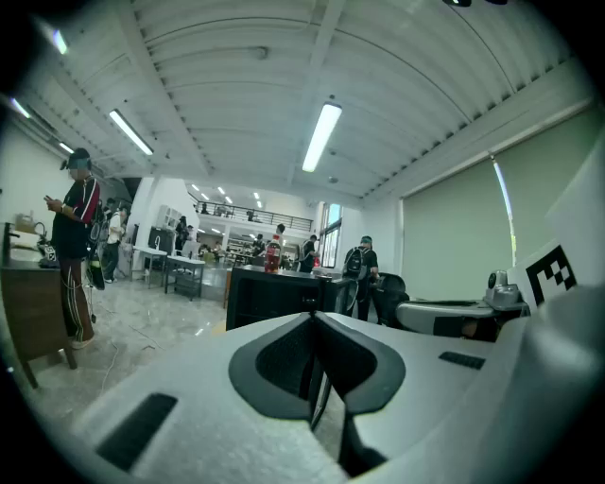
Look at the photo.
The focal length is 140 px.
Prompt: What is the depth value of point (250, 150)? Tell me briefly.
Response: The depth of point (250, 150) is 2.17m.

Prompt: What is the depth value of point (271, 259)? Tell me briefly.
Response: The depth of point (271, 259) is 0.58m.

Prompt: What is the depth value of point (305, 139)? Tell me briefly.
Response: The depth of point (305, 139) is 1.85m.

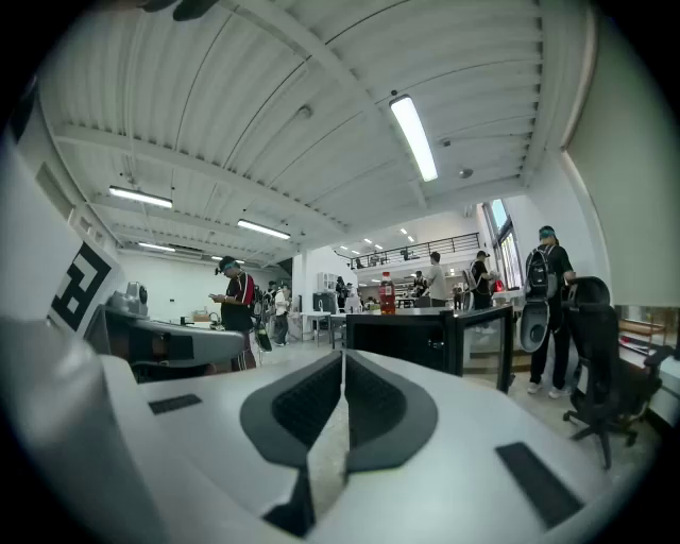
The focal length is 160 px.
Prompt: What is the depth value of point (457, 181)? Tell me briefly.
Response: The depth of point (457, 181) is 2.11m.

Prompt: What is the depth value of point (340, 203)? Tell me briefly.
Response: The depth of point (340, 203) is 2.85m.

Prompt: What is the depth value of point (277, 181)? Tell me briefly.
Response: The depth of point (277, 181) is 2.13m.

